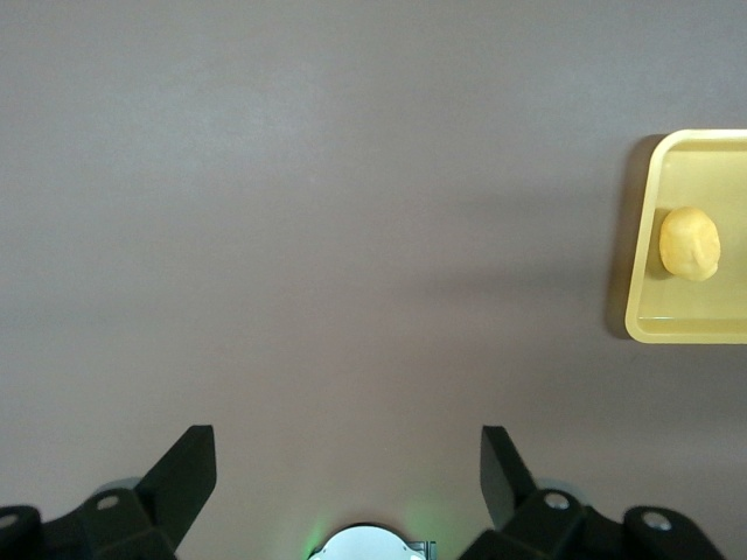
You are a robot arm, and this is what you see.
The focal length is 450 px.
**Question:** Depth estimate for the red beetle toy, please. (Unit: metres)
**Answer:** Red beetle toy not found

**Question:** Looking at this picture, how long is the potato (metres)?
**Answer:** 0.087 m

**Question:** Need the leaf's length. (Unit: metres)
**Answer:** Not in the image

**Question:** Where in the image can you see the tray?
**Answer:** column 650, row 233

